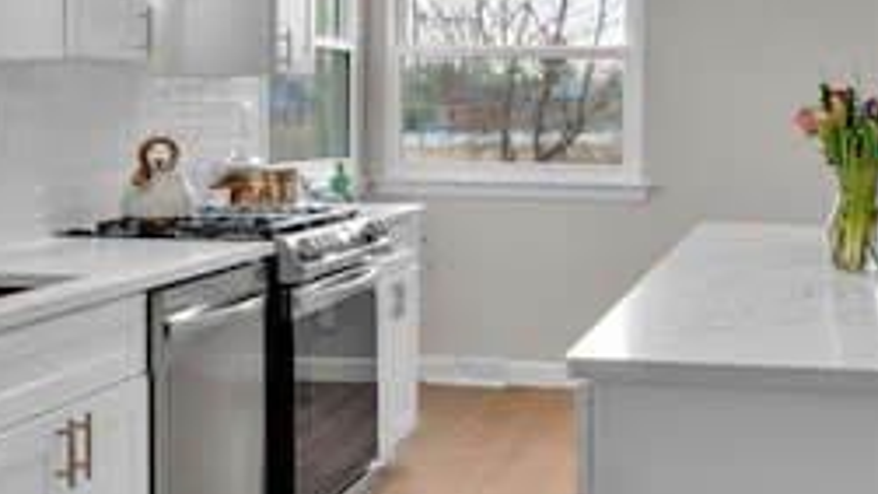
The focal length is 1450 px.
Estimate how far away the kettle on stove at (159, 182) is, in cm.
409.0
